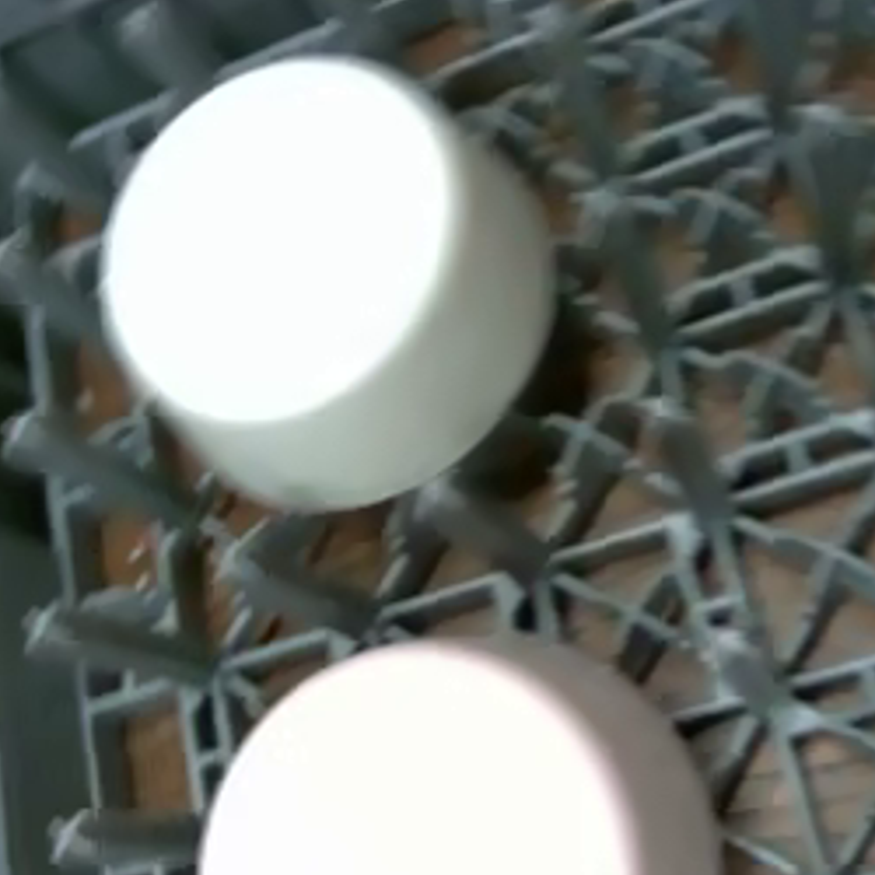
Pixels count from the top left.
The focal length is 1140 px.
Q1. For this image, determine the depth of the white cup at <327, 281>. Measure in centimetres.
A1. About 26.5 centimeters.

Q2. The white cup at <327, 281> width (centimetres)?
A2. Approximately 11.1 centimeters.

